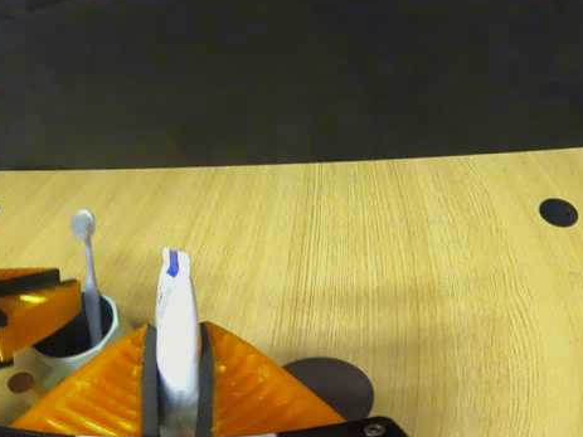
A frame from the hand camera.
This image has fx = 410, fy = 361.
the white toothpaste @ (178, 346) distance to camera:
11.6 centimetres
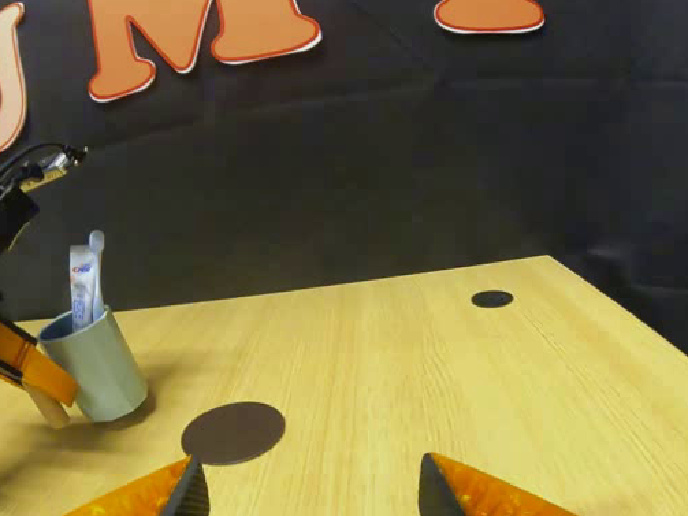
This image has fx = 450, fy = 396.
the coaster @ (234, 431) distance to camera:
32.5 centimetres
